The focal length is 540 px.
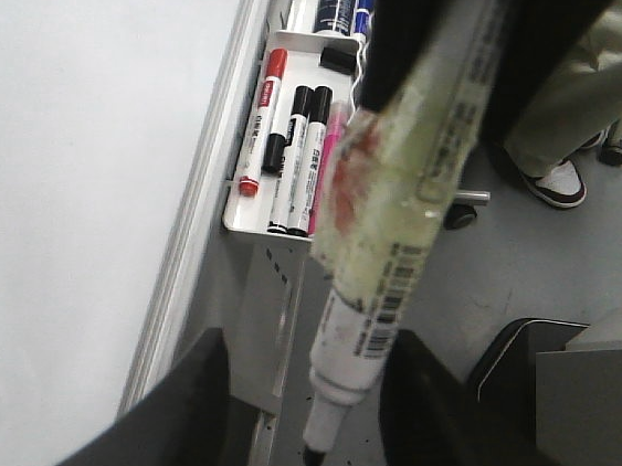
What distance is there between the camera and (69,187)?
225 millimetres

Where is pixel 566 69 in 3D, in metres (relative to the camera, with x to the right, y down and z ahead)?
(0.384, -0.247, 0.822)

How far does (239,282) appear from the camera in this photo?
474mm

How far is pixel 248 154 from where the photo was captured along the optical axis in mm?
449

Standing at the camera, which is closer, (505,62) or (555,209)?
(505,62)

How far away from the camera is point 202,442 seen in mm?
89

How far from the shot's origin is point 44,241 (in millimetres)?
215

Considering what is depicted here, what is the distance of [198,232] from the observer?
268 mm

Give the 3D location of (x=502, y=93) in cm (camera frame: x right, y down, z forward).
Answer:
(3.1, -2.3, 8.9)

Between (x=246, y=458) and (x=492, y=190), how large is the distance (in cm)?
81.0

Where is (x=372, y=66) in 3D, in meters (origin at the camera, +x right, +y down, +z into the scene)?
(0.010, -0.028, 0.091)

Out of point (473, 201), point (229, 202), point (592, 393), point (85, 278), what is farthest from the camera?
point (473, 201)

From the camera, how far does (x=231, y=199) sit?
43.1 cm

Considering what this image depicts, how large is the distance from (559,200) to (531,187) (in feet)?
0.193

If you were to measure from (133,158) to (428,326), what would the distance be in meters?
0.905

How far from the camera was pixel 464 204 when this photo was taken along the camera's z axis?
3.676 ft

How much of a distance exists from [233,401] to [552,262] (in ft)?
2.713

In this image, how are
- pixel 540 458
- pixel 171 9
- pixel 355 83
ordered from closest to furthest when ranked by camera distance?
pixel 540 458
pixel 171 9
pixel 355 83

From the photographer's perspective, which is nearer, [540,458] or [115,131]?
[540,458]

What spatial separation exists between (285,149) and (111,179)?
224 mm

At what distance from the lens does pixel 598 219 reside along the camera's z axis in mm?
1115

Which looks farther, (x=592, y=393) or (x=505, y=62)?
(x=592, y=393)

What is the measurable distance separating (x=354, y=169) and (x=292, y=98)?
0.390m
